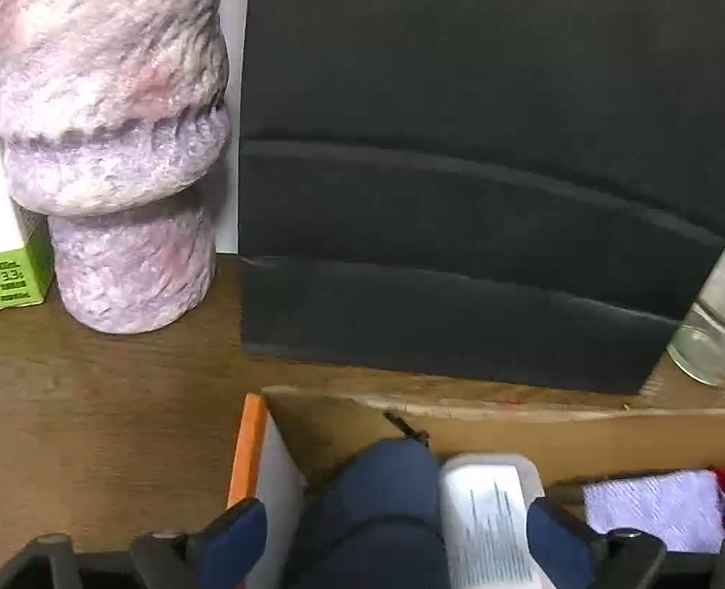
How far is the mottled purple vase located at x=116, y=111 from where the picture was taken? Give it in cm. Roughly 21.1 centimetres from the viewpoint.
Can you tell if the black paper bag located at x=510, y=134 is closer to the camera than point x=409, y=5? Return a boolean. False
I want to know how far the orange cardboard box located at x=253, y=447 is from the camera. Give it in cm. The camera is 17.5 centimetres from the orange cardboard box located at x=253, y=447.
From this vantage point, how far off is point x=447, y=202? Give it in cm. Depth: 24.8 centimetres.
